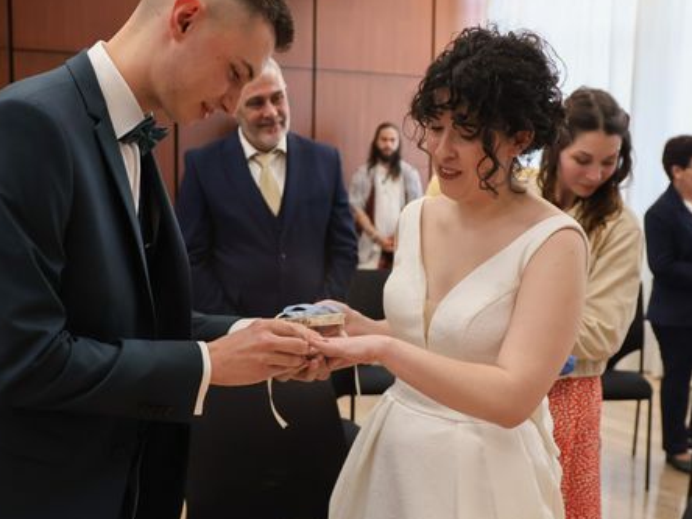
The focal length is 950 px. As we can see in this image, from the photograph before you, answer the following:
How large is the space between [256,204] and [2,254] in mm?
2698

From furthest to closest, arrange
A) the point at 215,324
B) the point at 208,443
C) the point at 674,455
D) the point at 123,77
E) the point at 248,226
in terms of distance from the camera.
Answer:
the point at 674,455 → the point at 248,226 → the point at 208,443 → the point at 215,324 → the point at 123,77

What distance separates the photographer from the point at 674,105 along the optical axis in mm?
7886

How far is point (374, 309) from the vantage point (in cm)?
482

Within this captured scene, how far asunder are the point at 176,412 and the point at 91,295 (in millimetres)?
237

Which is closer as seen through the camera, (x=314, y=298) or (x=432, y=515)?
(x=432, y=515)

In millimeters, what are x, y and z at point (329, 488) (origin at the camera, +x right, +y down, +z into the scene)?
(-48, 668, 2739)

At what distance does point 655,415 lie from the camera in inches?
258

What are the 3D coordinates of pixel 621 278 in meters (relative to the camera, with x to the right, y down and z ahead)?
(0.80, 0.05, 2.76)

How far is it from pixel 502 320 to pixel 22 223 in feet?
3.17

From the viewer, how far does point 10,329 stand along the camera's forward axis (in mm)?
1412

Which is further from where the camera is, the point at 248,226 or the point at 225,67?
the point at 248,226

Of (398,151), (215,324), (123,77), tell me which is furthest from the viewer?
(398,151)

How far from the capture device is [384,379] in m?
4.84

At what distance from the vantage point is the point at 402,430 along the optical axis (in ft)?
6.59

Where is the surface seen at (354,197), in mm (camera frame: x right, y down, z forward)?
(76, -548, 8396)

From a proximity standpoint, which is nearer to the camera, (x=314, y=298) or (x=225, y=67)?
(x=225, y=67)

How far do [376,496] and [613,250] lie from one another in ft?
3.85

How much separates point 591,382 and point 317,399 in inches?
31.0

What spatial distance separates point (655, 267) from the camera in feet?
17.8

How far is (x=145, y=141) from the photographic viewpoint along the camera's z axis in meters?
1.71

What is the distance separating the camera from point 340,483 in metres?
2.11

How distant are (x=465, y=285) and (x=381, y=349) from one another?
23 cm
